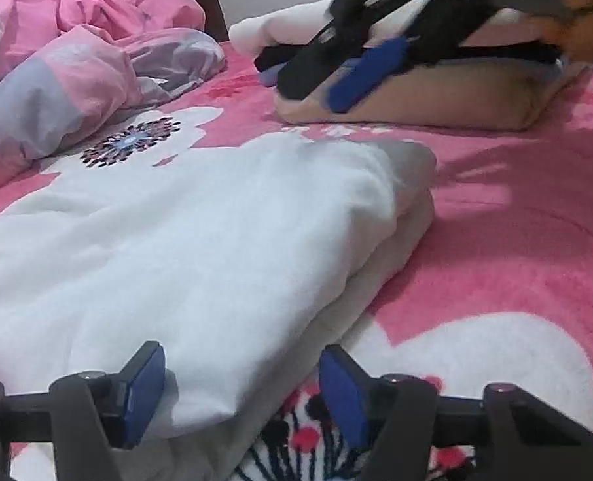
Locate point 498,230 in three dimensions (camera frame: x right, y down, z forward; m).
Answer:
(0.102, -0.005, 0.231)

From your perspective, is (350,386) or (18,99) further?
(18,99)

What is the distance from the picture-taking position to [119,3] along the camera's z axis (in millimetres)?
1006

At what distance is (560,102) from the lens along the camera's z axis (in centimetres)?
35.4

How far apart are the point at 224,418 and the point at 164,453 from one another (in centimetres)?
2.2

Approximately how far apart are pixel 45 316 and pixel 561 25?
0.254 meters

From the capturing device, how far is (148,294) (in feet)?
0.562

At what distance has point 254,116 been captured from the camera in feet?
1.738

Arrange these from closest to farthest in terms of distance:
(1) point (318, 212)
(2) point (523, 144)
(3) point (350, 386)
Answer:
(3) point (350, 386)
(1) point (318, 212)
(2) point (523, 144)

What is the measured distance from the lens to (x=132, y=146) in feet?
1.780

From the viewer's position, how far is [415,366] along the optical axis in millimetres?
166

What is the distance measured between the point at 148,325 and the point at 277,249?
53mm

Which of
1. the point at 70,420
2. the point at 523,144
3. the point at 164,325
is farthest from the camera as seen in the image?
the point at 523,144

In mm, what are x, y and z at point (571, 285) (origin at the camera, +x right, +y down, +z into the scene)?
(119, 19, 187)

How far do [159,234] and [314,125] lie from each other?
0.857 ft

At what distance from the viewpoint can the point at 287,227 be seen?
0.610 ft

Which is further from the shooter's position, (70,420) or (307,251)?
(307,251)

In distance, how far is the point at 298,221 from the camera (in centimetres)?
18.7

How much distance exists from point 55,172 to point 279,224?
449mm

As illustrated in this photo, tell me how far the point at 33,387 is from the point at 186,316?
0.065 meters

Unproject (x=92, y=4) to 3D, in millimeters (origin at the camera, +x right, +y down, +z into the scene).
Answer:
(-452, -543, 951)

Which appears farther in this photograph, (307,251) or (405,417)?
(307,251)

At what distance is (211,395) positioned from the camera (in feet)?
0.441
